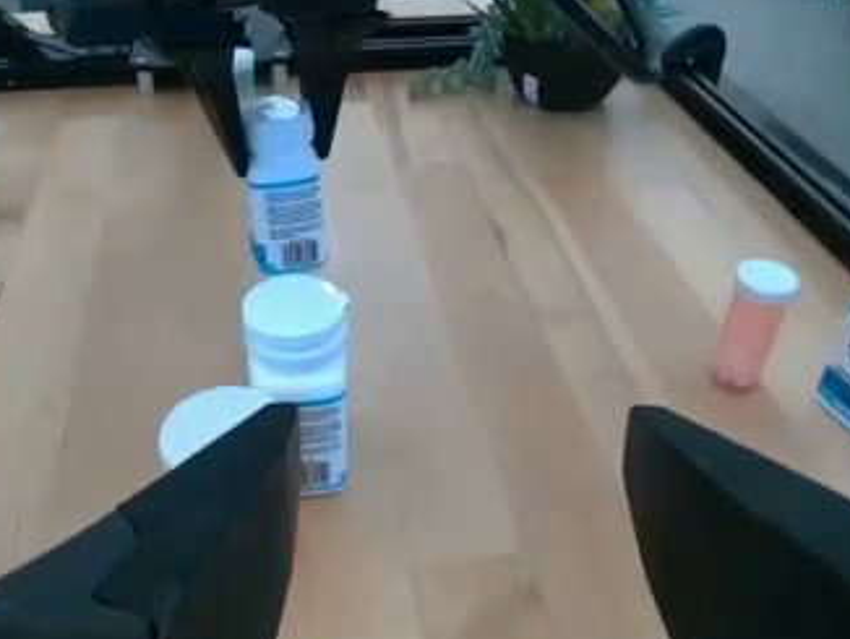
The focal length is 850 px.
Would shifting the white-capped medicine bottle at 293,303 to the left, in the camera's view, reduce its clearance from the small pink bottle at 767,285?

no

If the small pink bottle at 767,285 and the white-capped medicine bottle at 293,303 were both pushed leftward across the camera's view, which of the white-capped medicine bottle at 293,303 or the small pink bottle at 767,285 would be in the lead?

the white-capped medicine bottle

